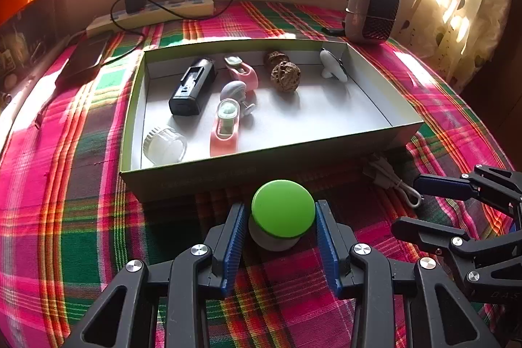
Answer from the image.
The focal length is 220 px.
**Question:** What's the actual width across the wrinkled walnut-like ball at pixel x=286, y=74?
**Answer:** 28 millimeters.

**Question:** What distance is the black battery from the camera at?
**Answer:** 166 millimeters.

